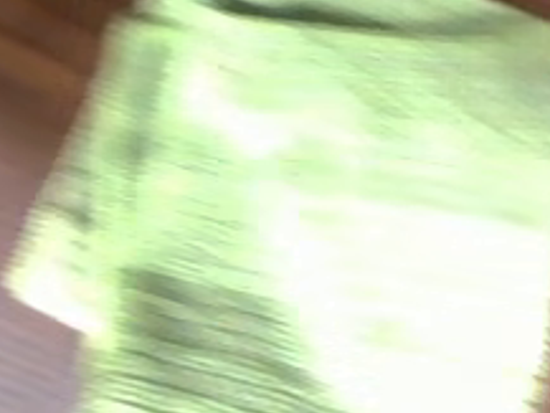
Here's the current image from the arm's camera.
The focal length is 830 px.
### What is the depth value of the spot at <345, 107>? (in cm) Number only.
26.4

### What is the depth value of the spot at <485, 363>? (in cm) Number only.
24.8

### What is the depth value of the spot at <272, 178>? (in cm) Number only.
26.2

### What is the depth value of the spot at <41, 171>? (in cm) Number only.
28.8

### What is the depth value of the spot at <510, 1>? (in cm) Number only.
28.7

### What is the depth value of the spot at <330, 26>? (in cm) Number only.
26.6

